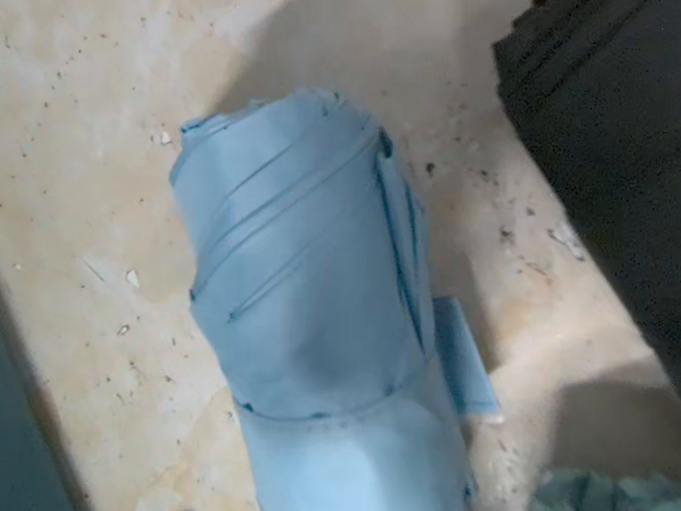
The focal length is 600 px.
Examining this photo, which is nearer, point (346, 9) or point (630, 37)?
point (630, 37)

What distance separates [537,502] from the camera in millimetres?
148

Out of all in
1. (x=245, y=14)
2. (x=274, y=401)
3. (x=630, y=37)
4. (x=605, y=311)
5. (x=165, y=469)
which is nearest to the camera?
(x=630, y=37)

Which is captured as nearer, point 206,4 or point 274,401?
point 274,401

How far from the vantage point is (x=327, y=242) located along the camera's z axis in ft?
0.398

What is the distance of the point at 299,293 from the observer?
0.122 meters

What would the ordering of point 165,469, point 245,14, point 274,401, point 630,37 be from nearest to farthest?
1. point 630,37
2. point 274,401
3. point 245,14
4. point 165,469

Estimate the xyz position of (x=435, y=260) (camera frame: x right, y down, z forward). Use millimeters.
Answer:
(28, 1, 168)

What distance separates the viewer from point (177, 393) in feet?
0.656

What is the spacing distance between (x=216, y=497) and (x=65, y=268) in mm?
86

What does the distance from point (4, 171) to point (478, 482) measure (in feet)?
0.589

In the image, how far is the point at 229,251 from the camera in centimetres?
12.4

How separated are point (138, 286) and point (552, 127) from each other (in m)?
0.138

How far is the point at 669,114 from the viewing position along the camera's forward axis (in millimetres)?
105

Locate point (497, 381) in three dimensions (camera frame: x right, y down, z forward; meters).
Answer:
(0.045, 0.032, 0.167)

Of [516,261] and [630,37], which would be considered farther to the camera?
[516,261]

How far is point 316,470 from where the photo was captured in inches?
4.97

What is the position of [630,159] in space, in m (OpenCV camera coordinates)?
(0.057, -0.018, 0.112)

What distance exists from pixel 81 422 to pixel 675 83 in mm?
201

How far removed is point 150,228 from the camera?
19.6cm

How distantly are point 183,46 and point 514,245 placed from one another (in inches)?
4.50

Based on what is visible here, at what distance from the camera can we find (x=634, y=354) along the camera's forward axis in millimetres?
155
